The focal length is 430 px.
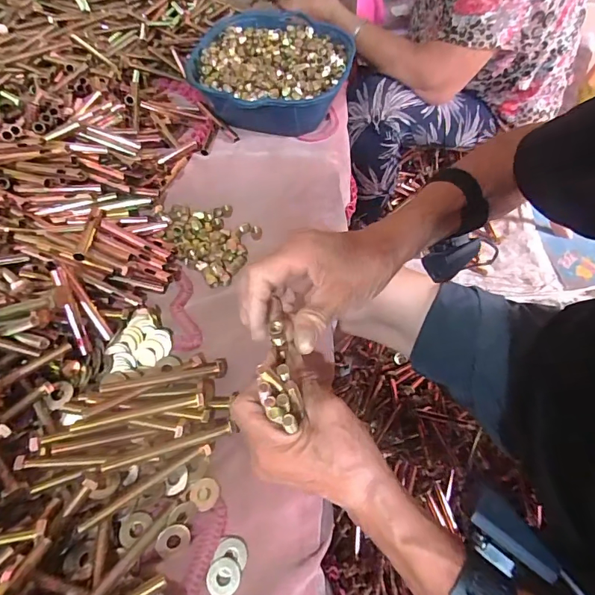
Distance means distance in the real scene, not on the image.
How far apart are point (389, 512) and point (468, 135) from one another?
729mm

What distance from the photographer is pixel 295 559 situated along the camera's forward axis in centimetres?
35.5

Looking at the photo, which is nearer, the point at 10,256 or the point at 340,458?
the point at 340,458

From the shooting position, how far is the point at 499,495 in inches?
26.70

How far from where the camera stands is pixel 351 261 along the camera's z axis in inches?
13.24

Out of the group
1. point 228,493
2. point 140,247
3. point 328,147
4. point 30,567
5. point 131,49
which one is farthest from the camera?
point 131,49

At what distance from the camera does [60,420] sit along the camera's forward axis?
0.398 metres

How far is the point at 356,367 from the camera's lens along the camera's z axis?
853mm

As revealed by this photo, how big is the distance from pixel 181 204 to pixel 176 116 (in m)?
0.163

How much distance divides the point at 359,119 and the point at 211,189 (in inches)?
11.37

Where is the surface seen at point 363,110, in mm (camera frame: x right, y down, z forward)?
(106, -300, 664)

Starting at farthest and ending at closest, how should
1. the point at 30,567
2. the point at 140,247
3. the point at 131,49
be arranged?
the point at 131,49 > the point at 140,247 > the point at 30,567

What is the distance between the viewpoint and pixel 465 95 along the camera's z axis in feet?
2.429

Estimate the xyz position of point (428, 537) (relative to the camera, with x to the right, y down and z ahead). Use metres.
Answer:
(0.093, 0.166, 0.313)

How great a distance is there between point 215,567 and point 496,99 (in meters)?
0.840

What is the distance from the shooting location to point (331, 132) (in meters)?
0.626

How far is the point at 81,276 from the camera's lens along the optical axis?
17.89 inches

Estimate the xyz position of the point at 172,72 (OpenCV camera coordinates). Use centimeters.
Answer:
(-19.9, -36.5, 68.4)

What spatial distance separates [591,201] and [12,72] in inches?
29.90

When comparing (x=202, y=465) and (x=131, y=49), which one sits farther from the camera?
(x=131, y=49)

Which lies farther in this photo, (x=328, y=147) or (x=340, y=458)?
(x=328, y=147)

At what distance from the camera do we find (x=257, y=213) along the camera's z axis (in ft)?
1.758

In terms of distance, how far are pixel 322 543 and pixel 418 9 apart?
0.892 m
